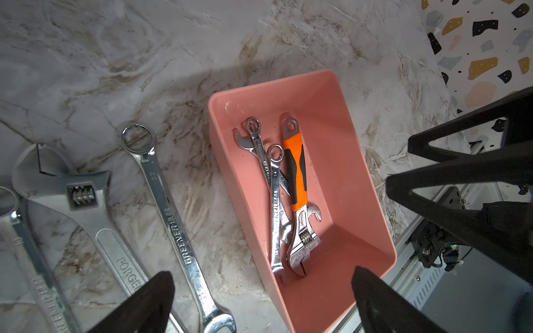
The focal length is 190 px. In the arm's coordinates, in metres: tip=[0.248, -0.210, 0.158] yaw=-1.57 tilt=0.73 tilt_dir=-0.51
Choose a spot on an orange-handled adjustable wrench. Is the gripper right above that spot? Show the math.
Orange-handled adjustable wrench: at (295, 172)
Spot straight below the gripper: (215, 234)
Offset right in the image ≈ 0.099 m
Offset up in the image ≈ 0.073 m
Image right, in the arm's axes = (cos(yaw), sin(yaw)) = (cos(-1.57), sin(-1.57)) = (0.001, -1.000)
Image up, in the arm's axes = (-sin(yaw), cos(yaw)) = (1.000, 0.001)
Move = offset right × image right + offset up × image up = 0.099 × (0.001, -1.000) + 0.073 × (1.000, 0.001) = (0.073, -0.099) m
New position = tip + move = (0.248, -0.210) + (0.073, -0.099) = (0.321, -0.309) m
Distance to move = √(0.073² + (-0.099)²) = 0.123 m
Lined up (within 0.02 m)? 0.123 ≥ 0.02, so no
